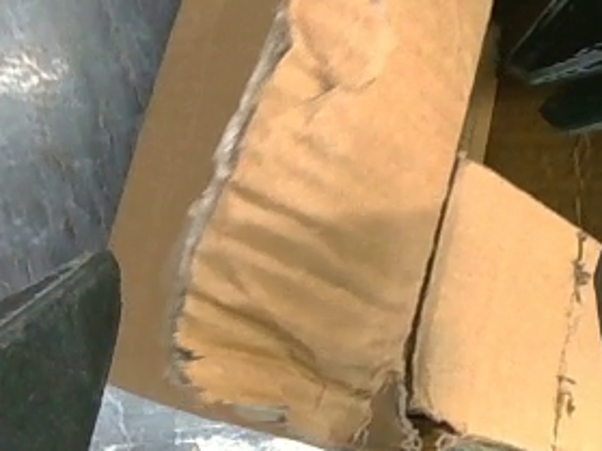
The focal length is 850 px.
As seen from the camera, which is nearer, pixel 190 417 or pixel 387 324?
pixel 387 324

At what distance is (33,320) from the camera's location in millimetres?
118

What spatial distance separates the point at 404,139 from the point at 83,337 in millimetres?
69

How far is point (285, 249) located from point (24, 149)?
172 millimetres

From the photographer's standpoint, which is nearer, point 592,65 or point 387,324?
point 387,324

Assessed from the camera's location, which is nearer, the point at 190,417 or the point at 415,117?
the point at 415,117

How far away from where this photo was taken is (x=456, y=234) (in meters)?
0.182

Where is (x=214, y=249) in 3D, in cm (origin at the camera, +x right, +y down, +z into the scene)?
(-1.4, 0.4, 13.9)

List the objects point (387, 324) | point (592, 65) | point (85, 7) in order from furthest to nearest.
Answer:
point (85, 7) > point (592, 65) > point (387, 324)

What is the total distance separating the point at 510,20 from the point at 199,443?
0.187 m

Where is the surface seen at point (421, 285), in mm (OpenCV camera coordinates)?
(24, 12, 170)

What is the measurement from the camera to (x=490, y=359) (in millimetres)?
188

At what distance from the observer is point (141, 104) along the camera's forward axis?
309mm

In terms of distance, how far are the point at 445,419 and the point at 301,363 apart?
0.041m

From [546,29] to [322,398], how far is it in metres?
0.132

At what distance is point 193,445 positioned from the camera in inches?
12.14

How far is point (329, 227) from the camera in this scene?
0.153 m

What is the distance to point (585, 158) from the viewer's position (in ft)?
0.927

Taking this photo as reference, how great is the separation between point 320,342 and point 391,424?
0.084 feet

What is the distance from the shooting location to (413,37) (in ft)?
0.530

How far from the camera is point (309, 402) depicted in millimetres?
158

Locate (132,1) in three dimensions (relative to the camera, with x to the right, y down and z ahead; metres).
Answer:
(-0.061, -0.082, 0.309)

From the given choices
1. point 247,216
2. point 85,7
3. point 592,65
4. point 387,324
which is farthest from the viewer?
point 85,7
